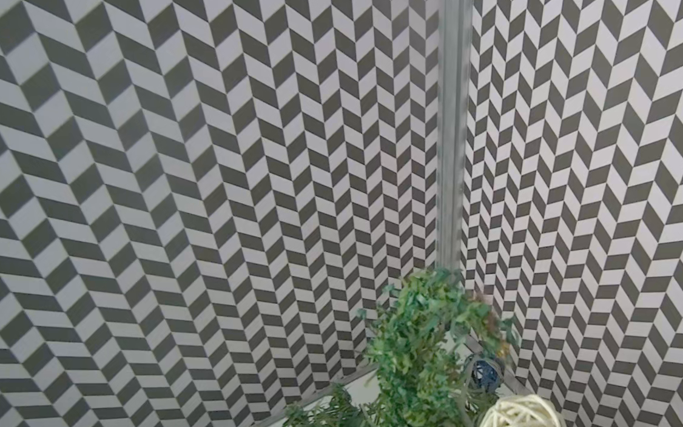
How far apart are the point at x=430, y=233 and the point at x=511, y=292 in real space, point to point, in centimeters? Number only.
17.4
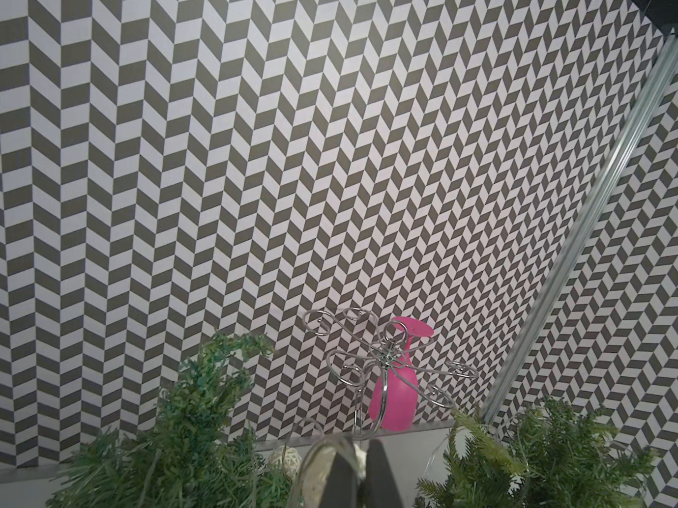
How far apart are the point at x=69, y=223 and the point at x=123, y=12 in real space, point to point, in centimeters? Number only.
24.0
